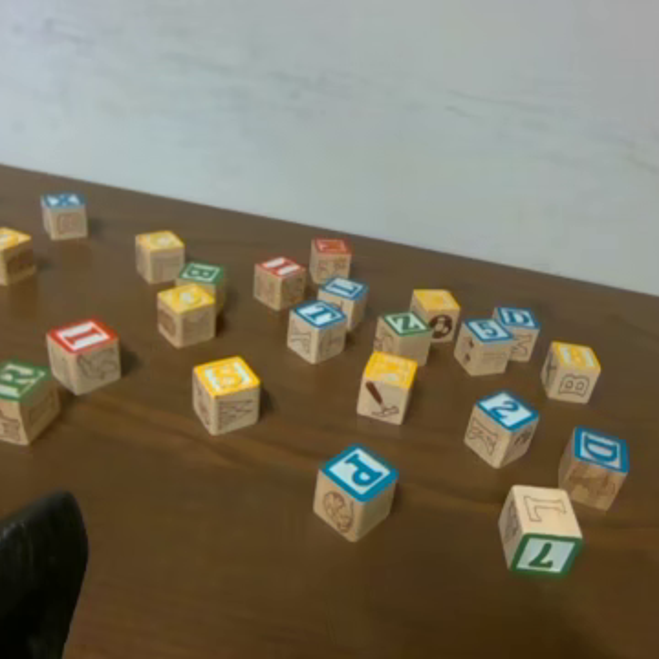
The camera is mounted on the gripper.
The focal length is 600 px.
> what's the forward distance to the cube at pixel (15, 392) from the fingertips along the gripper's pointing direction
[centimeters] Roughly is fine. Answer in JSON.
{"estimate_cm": 19}
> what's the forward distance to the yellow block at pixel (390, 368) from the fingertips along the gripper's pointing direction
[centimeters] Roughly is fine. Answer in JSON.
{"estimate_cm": 26}
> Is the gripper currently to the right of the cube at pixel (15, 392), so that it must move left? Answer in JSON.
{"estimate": true}
